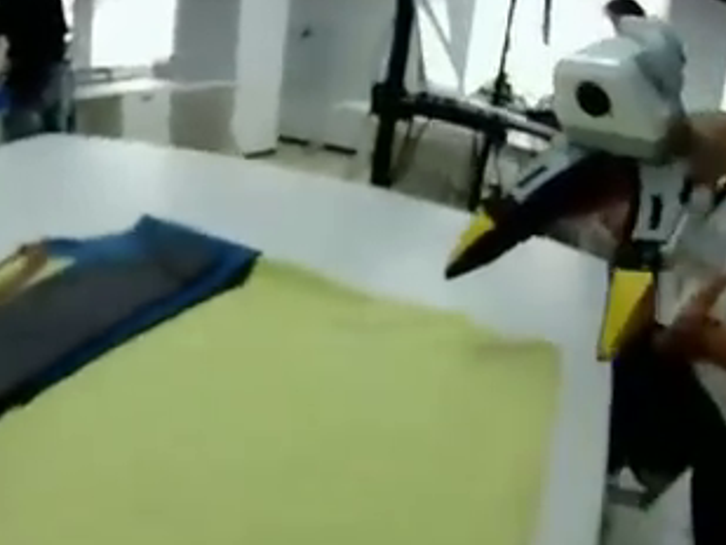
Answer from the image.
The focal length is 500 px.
depth separation point (529,15) to point (259,73)	70.4 centimeters
deeper object, point (717,339) vs point (59,276)	Point (717,339)
point (478,71) depth estimate	431.3 centimeters
distance point (717,339) to point (478,71)	406.1 centimeters
